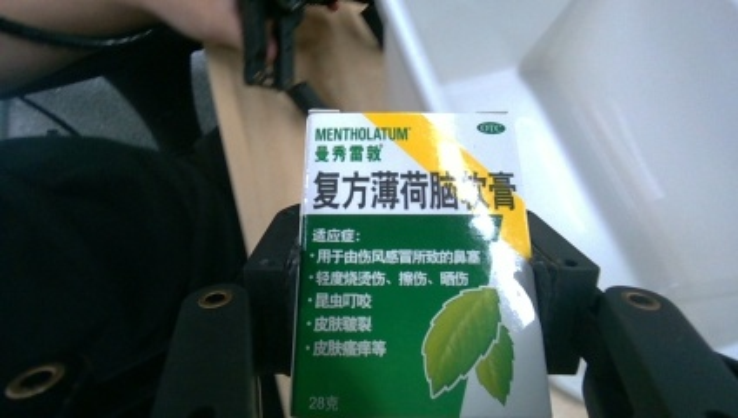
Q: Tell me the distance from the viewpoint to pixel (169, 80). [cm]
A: approximately 46.3 centimeters
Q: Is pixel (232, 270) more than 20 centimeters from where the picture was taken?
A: yes
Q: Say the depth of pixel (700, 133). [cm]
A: approximately 25.4 centimeters
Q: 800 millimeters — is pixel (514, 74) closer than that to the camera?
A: yes
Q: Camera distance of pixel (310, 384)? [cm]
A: approximately 7.3 centimeters
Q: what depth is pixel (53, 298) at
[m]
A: approximately 0.237 meters
